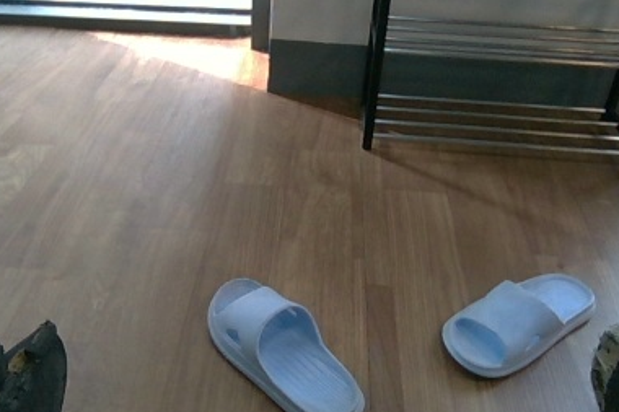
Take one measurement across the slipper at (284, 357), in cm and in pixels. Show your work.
Real size ≈ 9.7 cm
Edges: (259, 386), (315, 323)
Size in pixels = √((315 − 259)² + (386 − 323)²) = 84 px
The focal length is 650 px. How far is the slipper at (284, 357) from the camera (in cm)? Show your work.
Distance from the camera = focal length × real size ÷ size in pixels = 650 × 9.7 ÷ 84 = 75.1 cm
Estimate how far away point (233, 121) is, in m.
1.273
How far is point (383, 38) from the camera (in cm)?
107.5
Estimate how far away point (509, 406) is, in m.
0.718
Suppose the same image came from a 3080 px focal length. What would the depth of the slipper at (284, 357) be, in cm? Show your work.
Distance from the camera = focal length × real size ÷ size in pixels = 3080 × 9.7 ÷ 84 = 355.7 cm
